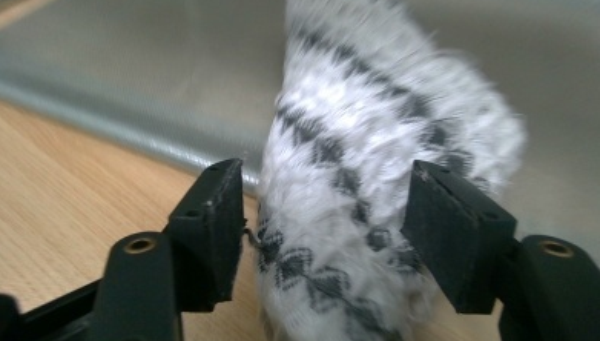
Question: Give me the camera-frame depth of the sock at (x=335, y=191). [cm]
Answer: 9.4 centimetres

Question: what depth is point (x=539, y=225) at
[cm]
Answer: 12.8 centimetres

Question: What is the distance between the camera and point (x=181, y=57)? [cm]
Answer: 19.7 centimetres

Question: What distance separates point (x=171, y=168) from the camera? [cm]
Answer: 14.5 centimetres

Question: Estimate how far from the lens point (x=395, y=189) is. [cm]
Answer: 9.7 centimetres

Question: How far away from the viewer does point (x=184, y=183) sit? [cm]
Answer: 14.1 centimetres

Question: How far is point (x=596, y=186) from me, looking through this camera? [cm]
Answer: 14.6 centimetres

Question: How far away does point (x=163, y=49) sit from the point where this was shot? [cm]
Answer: 20.1 centimetres

